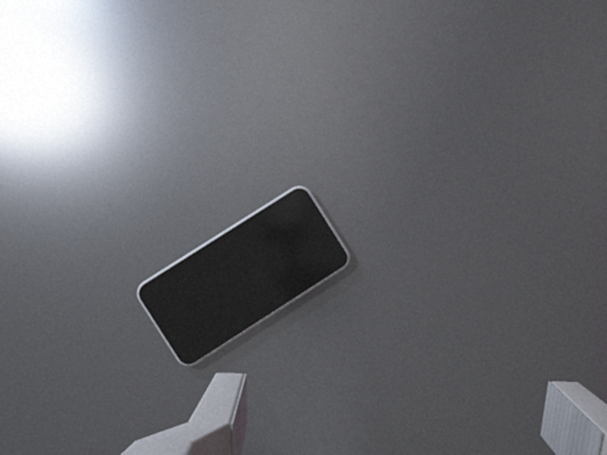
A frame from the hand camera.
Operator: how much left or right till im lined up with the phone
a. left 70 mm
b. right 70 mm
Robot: a
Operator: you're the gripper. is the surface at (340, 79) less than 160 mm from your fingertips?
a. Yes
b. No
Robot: b
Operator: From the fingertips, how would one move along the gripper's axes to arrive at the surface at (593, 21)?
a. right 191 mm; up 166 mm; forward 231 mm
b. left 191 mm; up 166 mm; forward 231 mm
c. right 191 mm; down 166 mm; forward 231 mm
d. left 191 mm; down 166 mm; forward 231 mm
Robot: a
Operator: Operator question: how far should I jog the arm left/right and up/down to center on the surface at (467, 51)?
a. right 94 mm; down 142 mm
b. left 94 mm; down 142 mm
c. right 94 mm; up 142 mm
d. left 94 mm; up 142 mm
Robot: c
